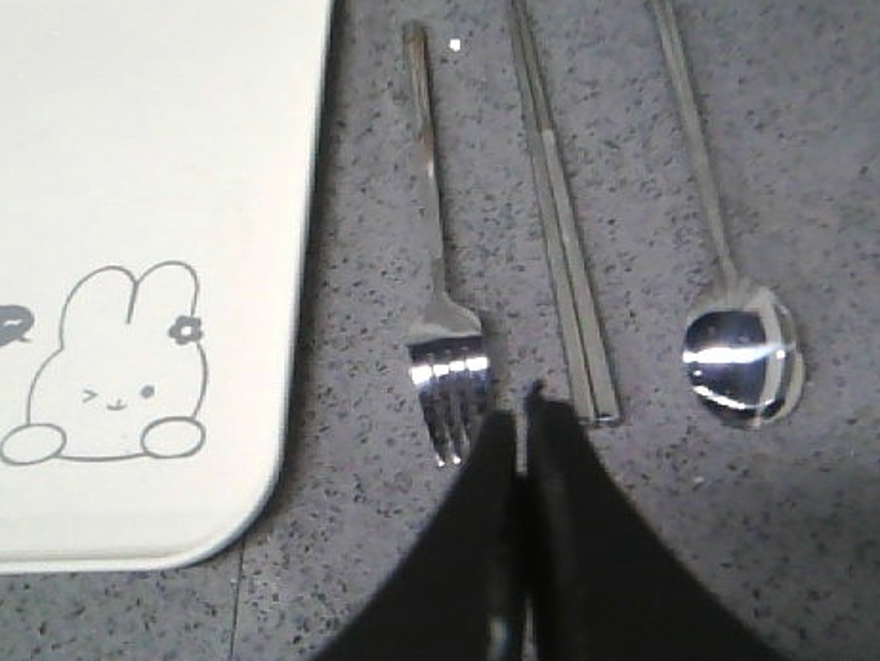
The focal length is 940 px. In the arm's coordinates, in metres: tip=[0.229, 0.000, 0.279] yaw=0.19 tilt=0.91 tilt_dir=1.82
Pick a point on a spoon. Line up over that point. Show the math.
Spoon: at (743, 365)
Spot straight below the gripper: (590, 659)
Gap right in the image ≈ 0.053 m
Gap up in the image ≈ 0.081 m
Image right, in the arm's axes = (cos(yaw), sin(yaw)) = (cos(0.19), sin(0.19)) = (0.982, 0.189)
Image up, in the arm's axes = (-sin(yaw), cos(yaw)) = (-0.189, 0.982)
Move = gap right × image right + gap up × image up = 0.053 × (0.982, 0.189) + 0.081 × (-0.189, 0.982) = (0.037, 0.090) m
Target = tip + move = (0.229, 0.000) + (0.037, 0.090) = (0.266, 0.090) m
Distance to move = √(0.037² + 0.090²) = 0.097 m
Lined up already (within 0.02 m)? 0.097 ≥ 0.02, so no
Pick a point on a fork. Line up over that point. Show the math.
Fork: at (451, 371)
Spot straight below the gripper: (590, 659)
Gap right in the image ≈ -0.037 m
Gap up in the image ≈ 0.081 m
Image right, in the arm's axes = (cos(yaw), sin(yaw)) = (cos(0.19), sin(0.19)) = (0.982, 0.189)
Image up, in the arm's axes = (-sin(yaw), cos(yaw)) = (-0.189, 0.982)
Move = gap right × image right + gap up × image up = -0.037 × (0.982, 0.189) + 0.081 × (-0.189, 0.982) = (-0.052, 0.073) m
Target = tip + move = (0.229, 0.000) + (-0.052, 0.073) = (0.177, 0.073) m
Distance to move = √((-0.052)² + 0.073²) = 0.090 m
Lined up already (within 0.02 m)? 0.090 ≥ 0.02, so no
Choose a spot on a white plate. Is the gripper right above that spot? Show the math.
White plate: at (117, 90)
Spot straight below the gripper: (590, 659)
Gap right in the image ≈ -0.175 m
Gap up in the image ≈ 0.211 m
Image right, in the arm's axes = (cos(yaw), sin(yaw)) = (cos(0.19), sin(0.19)) = (0.982, 0.189)
Image up, in the arm's axes = (-sin(yaw), cos(yaw)) = (-0.189, 0.982)
Move = gap right × image right + gap up × image up = -0.175 × (0.982, 0.189) + 0.211 × (-0.189, 0.982) = (-0.212, 0.174) m
Target = tip + move = (0.229, 0.000) + (-0.212, 0.174) = (0.017, 0.174) m
Distance to move = √((-0.212)² + 0.174²) = 0.274 m
Lined up (within 0.02 m)? 0.274 ≥ 0.02, so no
